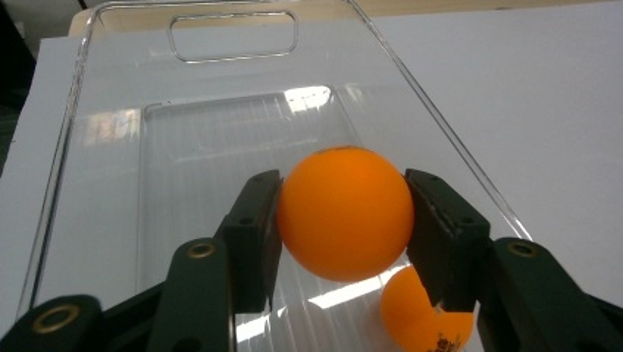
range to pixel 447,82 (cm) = 29.8
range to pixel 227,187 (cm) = 20.9
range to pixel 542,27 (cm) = 38.0
